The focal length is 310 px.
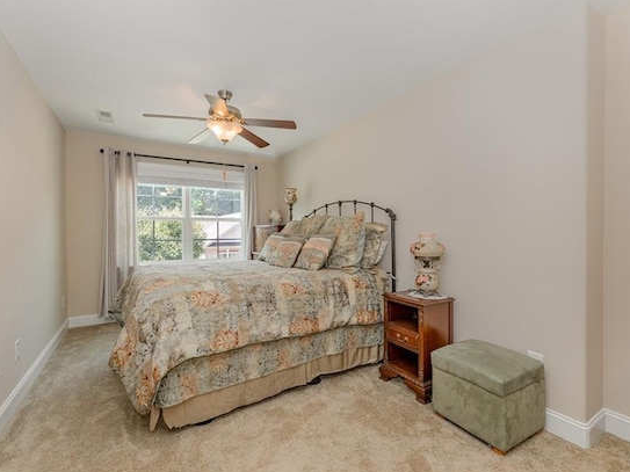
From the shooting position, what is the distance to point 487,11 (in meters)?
1.85

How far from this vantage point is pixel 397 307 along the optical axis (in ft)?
8.62

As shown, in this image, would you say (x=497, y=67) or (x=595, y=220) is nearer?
(x=595, y=220)

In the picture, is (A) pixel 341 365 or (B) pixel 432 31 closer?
(B) pixel 432 31

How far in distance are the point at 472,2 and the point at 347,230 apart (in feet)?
5.89

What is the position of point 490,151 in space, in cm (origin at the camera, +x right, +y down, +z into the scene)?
(122, -59, 222)

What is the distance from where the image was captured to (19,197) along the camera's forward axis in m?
2.10

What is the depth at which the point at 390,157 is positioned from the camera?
10.0 ft

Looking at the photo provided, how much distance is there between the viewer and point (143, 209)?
430 cm

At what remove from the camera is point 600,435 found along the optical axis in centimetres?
184

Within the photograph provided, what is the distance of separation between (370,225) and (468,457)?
1853mm

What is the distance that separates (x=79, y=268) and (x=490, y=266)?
454cm

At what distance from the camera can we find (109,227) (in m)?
3.89

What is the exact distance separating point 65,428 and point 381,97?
3453mm

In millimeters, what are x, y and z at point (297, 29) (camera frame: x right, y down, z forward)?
(-113, -1297, 1942)

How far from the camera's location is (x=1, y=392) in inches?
70.7

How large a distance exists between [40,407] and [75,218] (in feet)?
8.47

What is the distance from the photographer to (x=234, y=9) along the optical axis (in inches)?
69.1

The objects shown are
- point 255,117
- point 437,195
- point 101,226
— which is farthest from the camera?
point 101,226

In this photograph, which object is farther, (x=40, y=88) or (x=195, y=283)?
(x=40, y=88)

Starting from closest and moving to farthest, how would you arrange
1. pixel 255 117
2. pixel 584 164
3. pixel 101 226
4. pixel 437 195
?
1. pixel 584 164
2. pixel 437 195
3. pixel 255 117
4. pixel 101 226

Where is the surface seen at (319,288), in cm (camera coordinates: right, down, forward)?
(3, 40, 241)

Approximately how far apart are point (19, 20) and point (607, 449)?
13.5 feet
